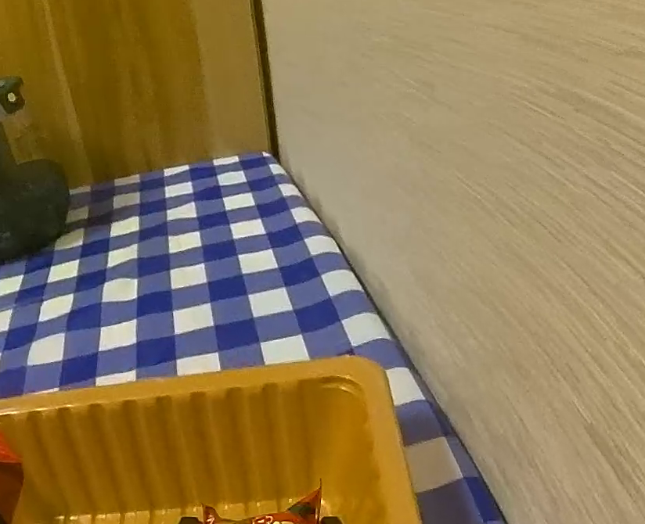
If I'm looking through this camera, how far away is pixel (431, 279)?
31.6 centimeters.
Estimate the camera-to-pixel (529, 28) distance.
18.2 centimeters.
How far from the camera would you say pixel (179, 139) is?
62.6 centimeters.
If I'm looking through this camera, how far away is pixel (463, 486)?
26.8 centimeters.
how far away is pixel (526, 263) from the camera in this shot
21.9 centimeters.
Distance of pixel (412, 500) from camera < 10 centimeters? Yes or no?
No.
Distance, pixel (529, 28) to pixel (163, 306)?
32.4 centimeters.
